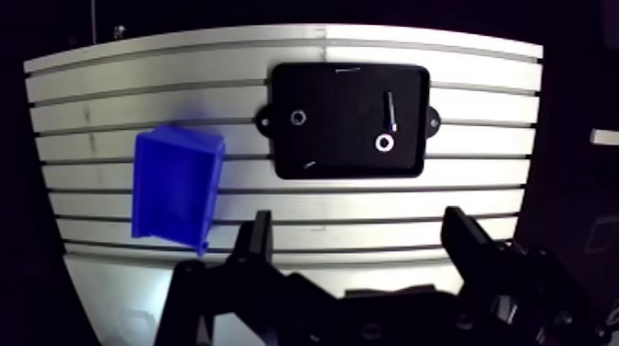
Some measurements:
Prompt: Locate the black tray with one point.
Response: x=342, y=138

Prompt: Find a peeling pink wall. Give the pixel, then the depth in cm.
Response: The camera can't see the peeling pink wall from here.

Prompt: So how far is the point at x=75, y=135 from the point at x=147, y=316? Tell me briefly.
Response: About 34.5 cm apart.

Prompt: Give a pixel on the slotted table, and its distance along the optical axis in cm.
Response: x=479, y=110, 44.1 cm

Prompt: Depth reading at the point at x=139, y=177? Tell me briefly.
Response: I'd estimate 41.0 cm.

